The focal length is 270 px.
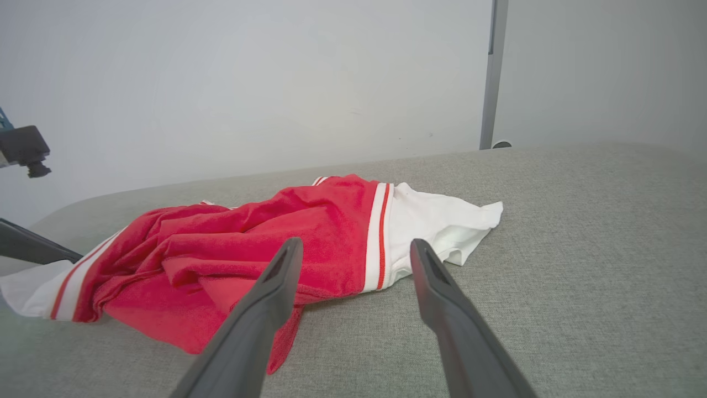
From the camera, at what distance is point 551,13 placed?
1.468 ft

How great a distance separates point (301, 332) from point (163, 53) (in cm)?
65.0

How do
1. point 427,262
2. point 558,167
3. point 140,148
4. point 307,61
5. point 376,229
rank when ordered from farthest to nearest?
point 140,148
point 307,61
point 558,167
point 376,229
point 427,262

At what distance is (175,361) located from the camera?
189 mm

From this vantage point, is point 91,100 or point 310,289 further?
point 91,100

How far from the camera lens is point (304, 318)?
0.650ft

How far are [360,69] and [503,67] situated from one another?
0.270 metres

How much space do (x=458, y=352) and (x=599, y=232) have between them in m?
0.232

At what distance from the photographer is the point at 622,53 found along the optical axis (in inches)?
18.53

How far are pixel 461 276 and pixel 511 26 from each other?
503 mm

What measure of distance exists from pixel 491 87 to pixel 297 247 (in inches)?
22.69

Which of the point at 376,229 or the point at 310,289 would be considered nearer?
the point at 310,289

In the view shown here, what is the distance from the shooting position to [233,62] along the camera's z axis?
539 millimetres

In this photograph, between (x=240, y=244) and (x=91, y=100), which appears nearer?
(x=240, y=244)

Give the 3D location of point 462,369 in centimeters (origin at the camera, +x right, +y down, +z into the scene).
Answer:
(2.5, 3.5, 6.2)

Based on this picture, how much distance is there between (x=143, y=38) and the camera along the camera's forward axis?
1.724 ft

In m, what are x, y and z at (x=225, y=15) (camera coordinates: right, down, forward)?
(-0.240, -0.376, 0.493)

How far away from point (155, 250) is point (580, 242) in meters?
0.344

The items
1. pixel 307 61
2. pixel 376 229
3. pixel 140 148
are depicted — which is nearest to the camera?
pixel 376 229

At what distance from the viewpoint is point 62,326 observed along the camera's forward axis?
0.233 metres

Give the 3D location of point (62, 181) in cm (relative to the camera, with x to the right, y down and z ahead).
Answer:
(-87.6, -11.0, 77.3)

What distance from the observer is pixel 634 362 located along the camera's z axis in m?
0.142

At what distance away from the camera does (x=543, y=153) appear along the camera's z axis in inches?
13.52
